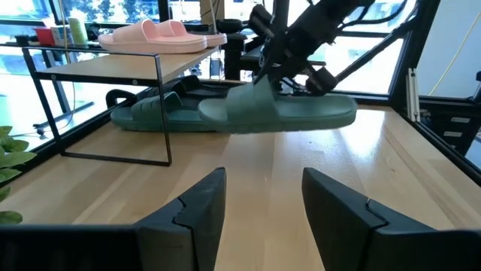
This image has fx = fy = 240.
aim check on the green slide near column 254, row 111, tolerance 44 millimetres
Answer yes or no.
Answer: yes
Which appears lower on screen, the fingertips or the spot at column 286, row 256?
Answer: the spot at column 286, row 256
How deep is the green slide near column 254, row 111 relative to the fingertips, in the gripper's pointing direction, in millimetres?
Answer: about 257 millimetres
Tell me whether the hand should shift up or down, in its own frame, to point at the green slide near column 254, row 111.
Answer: down
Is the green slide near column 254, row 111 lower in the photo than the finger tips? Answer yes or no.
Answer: no
